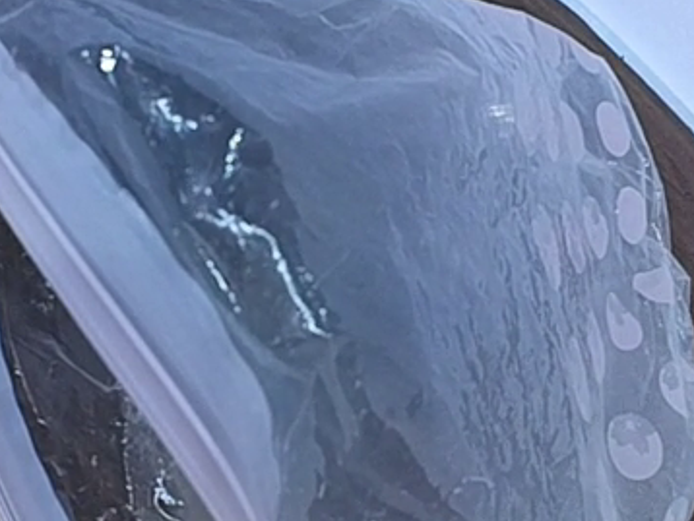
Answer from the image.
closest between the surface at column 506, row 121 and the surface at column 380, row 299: the surface at column 380, row 299
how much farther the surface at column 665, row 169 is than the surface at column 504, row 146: 5.8 cm
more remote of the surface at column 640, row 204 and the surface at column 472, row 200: the surface at column 640, row 204
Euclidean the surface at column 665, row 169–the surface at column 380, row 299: 21.9 cm
